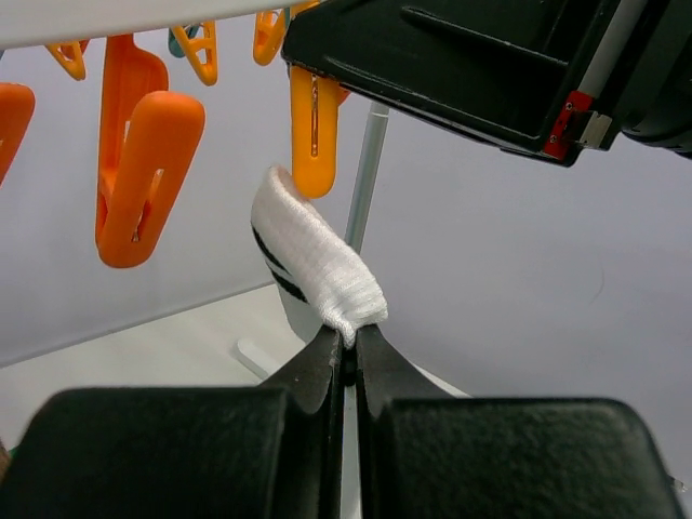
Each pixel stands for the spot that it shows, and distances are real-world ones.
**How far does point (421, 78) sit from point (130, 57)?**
8.3 centimetres.

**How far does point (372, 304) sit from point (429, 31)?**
8.0 centimetres.

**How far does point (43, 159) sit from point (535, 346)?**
77.5 centimetres.

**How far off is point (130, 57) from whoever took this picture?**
11.8 centimetres.

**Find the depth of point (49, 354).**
61.4 centimetres.

